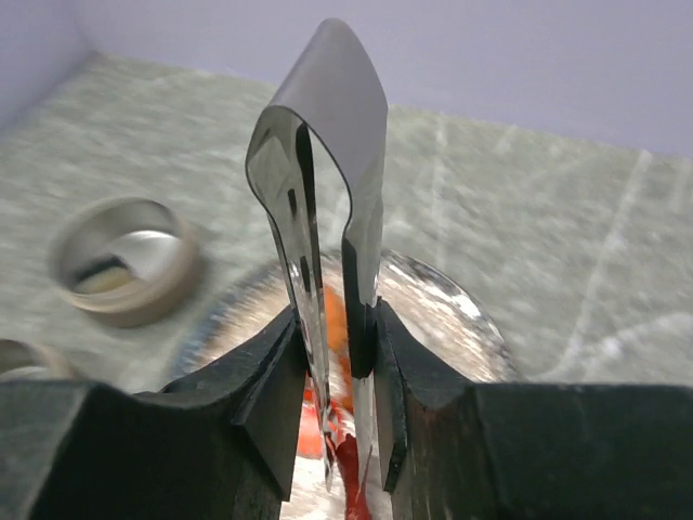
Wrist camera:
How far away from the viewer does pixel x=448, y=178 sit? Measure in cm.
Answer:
47.6 centimetres.
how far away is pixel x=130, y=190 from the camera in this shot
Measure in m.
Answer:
0.480 metres.
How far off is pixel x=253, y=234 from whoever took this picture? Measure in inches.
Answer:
17.2 inches.
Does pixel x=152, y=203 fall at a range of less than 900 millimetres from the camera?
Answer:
Yep.
